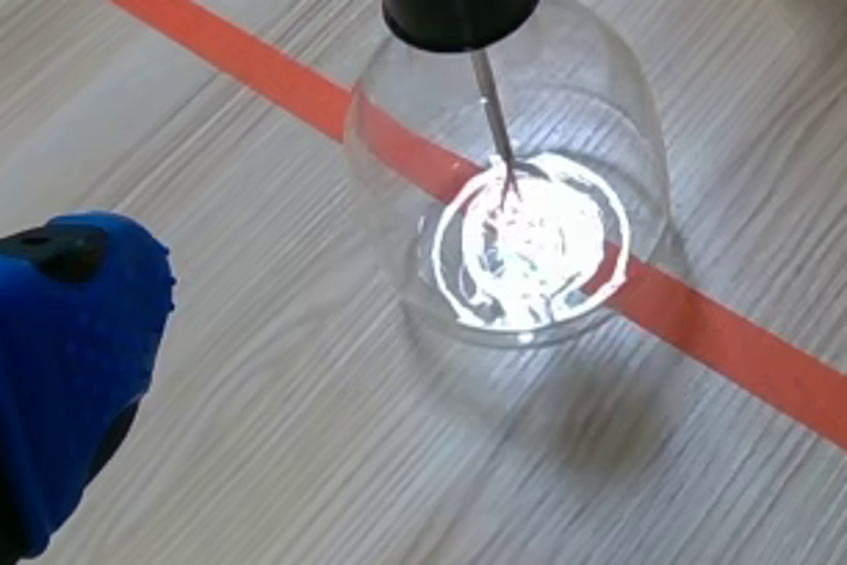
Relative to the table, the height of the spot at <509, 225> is 6.2 centimetres.
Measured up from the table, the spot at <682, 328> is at 0.0 centimetres.
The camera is 30.7 centimetres above the table.
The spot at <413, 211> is 6.8 centimetres above the table.
